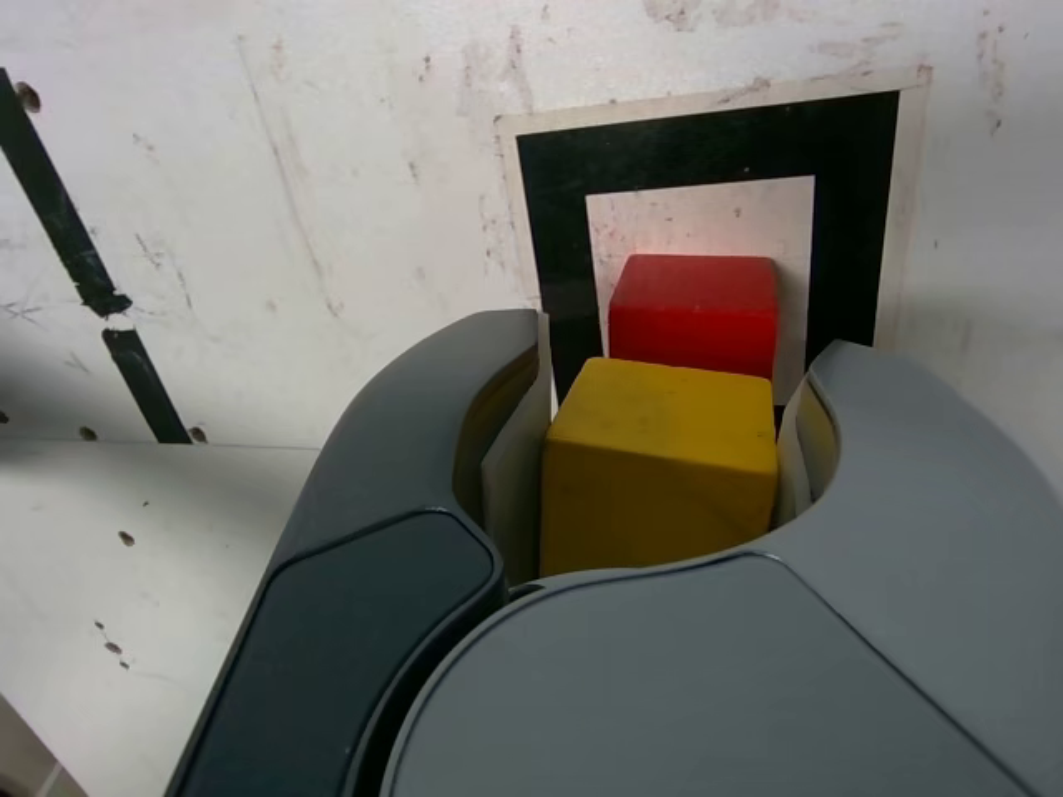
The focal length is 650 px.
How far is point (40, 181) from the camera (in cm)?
23.7
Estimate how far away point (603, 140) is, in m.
0.178
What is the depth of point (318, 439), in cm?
27.0
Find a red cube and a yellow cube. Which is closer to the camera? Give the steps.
Red cube: at (691, 311), depth ≈ 15.2 cm
Yellow cube: at (625, 490), depth ≈ 10.9 cm
Depths: 10.9 < 15.2
Closer: yellow cube
